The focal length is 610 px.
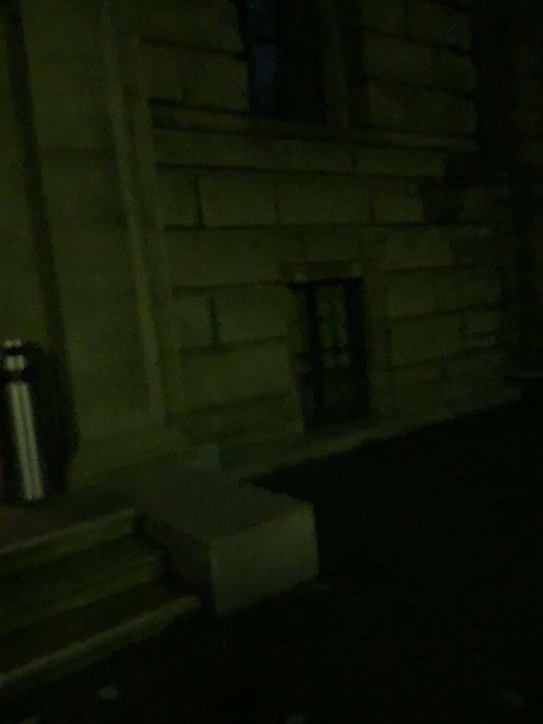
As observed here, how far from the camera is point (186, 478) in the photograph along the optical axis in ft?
13.2

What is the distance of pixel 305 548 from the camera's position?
338cm

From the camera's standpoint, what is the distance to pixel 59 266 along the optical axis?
4.21 meters

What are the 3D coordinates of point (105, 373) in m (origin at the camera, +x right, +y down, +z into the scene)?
(-1.18, 0.14, 4.38)

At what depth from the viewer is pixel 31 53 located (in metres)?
4.14

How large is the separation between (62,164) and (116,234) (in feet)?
1.92

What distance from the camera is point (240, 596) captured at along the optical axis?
312cm

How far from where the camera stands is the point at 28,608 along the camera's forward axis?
116 inches

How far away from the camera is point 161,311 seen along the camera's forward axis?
4.98 meters

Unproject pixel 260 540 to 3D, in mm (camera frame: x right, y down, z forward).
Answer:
(-52, 966, 3188)

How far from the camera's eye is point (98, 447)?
4324 mm

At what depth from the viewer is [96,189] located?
4340 mm

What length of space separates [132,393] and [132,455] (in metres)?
0.46

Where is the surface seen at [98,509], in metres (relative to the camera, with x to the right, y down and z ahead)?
(-1.02, 0.92, 3.65)
